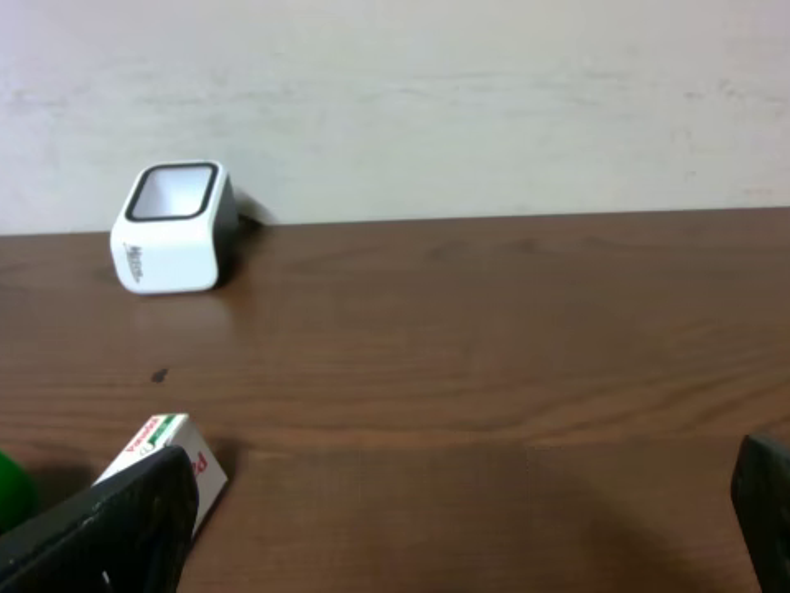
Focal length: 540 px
In this picture, how far from the camera is the box near (168, 429)? Use cm.
=> 26 cm
lateral delta fingertips to the small white box-shaped scanner
Use cm.
=> 24 cm left
Relative to the gripper, is the box near (168, 429) on the left? (Y/N)
=> Y
